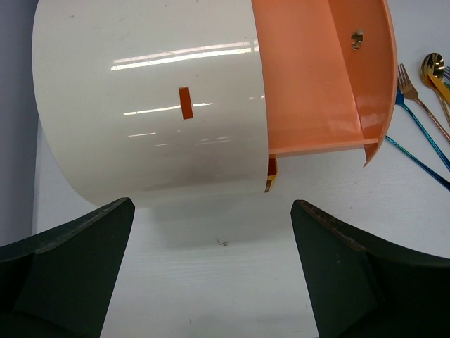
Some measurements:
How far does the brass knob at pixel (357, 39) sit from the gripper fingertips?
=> About 19.9 cm
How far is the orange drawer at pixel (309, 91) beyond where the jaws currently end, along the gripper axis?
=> About 13.4 cm
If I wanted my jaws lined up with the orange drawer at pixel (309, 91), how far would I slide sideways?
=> Right by 8.4 cm
